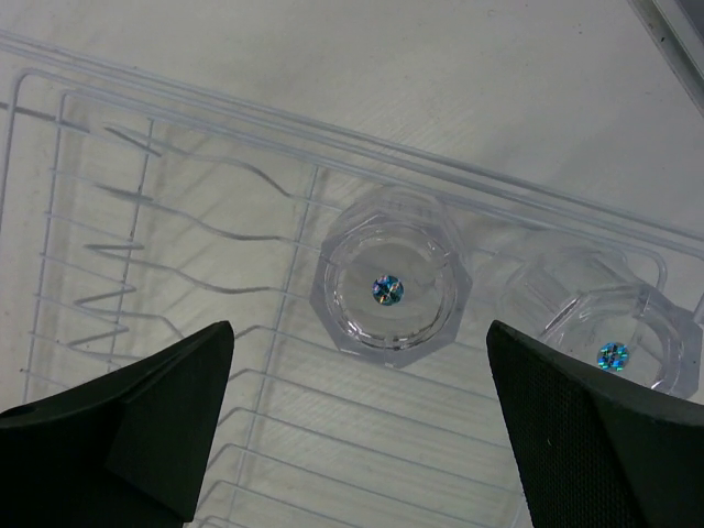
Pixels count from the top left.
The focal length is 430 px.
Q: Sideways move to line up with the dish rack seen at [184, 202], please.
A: About 4.7 inches to the left, I think.
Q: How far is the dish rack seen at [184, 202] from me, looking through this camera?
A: Depth: 11.6 inches.
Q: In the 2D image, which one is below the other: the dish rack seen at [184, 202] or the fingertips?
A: The fingertips appear below the dish rack seen at [184, 202] in the 2D image.
